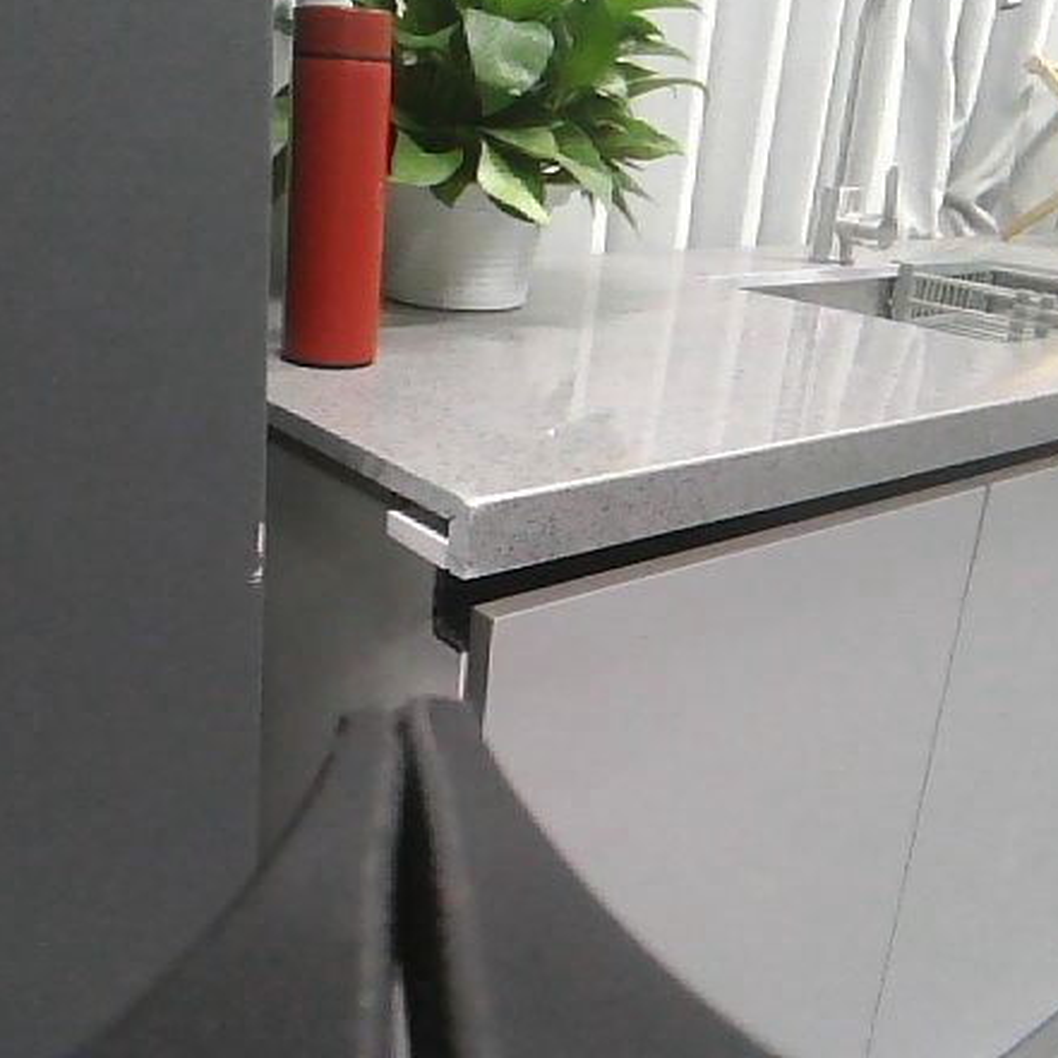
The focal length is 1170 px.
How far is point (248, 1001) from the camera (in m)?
0.067
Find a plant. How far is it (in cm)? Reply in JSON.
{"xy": [519, 80], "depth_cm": 92.0}
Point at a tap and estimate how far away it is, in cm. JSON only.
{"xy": [843, 224], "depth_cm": 156.8}
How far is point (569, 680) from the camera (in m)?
0.660
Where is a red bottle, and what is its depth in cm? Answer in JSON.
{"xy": [341, 49], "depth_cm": 74.9}
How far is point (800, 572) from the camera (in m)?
0.767
